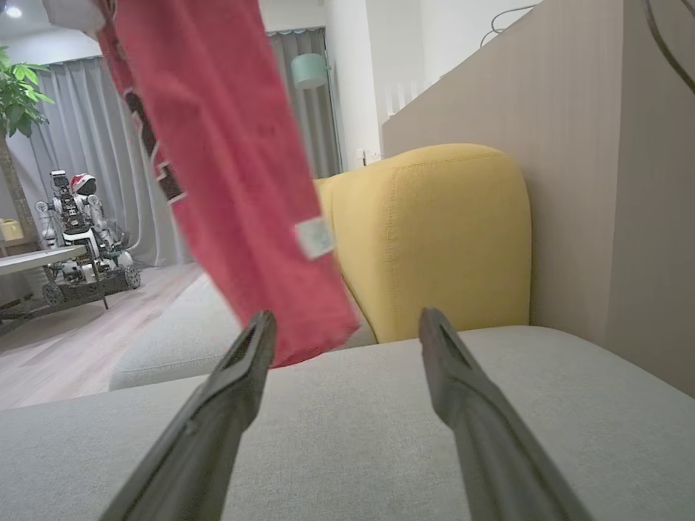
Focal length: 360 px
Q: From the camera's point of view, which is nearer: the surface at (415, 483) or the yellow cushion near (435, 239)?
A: the surface at (415, 483)
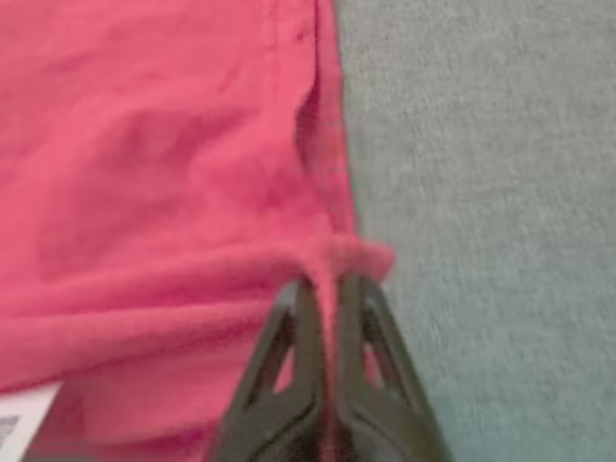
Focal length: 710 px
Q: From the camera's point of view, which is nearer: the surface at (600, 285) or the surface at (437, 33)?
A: the surface at (600, 285)
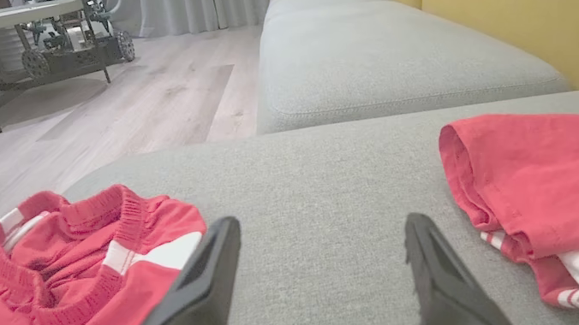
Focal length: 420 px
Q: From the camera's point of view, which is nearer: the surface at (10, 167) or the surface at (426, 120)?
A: the surface at (426, 120)
